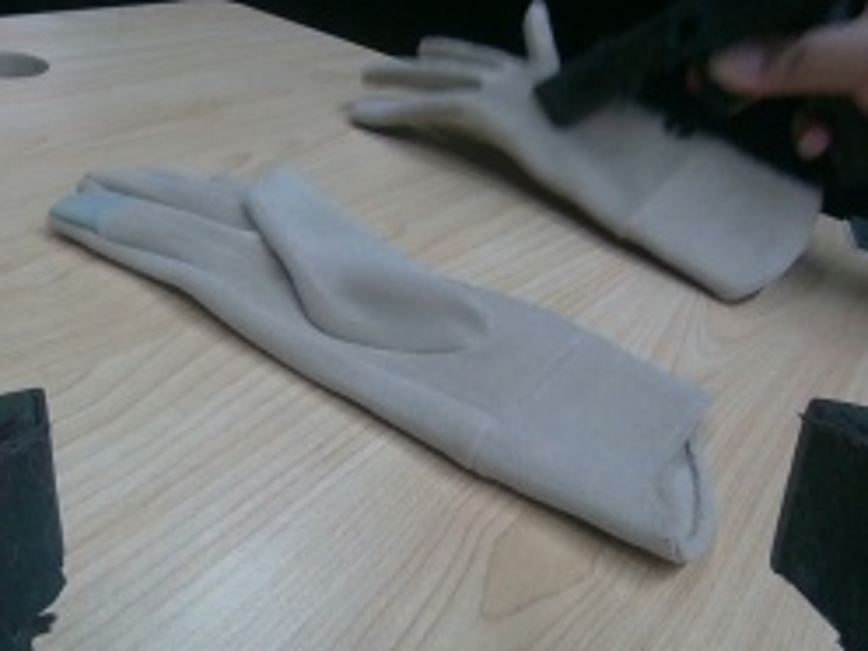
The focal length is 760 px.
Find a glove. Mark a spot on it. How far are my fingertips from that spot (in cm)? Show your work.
Where the fingertips would meet: pixel (411, 450), depth ≈ 11.4 cm
Glove: pixel (684, 197), depth ≈ 33.5 cm
Ahead = object depth - fingertip depth = 33.5 - 11.4 = 22.1 cm
Right of the fingertips ≈ 14.0 cm
Down from the fingertips ≈ -9.7 cm
Total distance = √(ahead² + right² + down²) = √(22.1² + 14.0² + (-9.7)²) = 27.9 cm
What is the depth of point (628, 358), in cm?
26.0
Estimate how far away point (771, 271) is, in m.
0.315
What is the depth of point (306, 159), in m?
0.372
